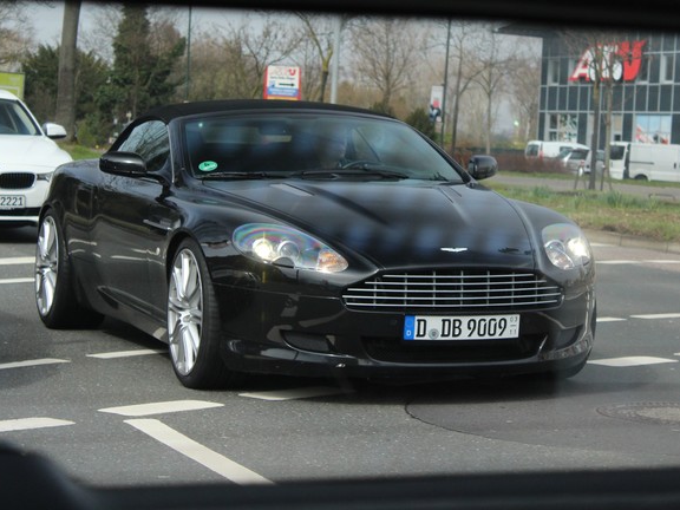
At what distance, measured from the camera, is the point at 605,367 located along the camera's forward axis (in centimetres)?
1040

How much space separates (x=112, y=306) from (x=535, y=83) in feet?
15.4

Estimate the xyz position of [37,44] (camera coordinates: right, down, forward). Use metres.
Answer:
(-0.40, -0.28, 2.62)

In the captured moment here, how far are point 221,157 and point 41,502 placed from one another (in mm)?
8211

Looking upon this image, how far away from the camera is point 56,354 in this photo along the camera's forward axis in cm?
1045

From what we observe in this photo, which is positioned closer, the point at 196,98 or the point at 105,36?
the point at 105,36

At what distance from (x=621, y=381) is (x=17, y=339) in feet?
11.7

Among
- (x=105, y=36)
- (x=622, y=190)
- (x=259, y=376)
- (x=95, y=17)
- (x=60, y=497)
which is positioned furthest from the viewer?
(x=622, y=190)

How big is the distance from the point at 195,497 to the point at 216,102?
7799 millimetres

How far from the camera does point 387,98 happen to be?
248 inches

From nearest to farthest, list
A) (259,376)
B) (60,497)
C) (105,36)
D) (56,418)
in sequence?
(60,497)
(105,36)
(56,418)
(259,376)

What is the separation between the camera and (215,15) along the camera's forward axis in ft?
6.74

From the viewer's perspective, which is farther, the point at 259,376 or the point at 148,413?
the point at 259,376

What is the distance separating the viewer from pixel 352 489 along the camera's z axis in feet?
9.90

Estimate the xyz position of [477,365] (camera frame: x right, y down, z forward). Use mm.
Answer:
(582, 467, 8432)

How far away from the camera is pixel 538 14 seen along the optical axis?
2036 mm

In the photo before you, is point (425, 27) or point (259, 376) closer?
point (425, 27)

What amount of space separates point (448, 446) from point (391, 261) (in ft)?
3.88

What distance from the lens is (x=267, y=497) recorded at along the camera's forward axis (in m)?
2.55

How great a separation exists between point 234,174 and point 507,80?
3.25 metres

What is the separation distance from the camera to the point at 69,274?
1157cm

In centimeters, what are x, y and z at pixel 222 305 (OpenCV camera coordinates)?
(-51, 22, 858)

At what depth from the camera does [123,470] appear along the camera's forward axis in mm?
6222
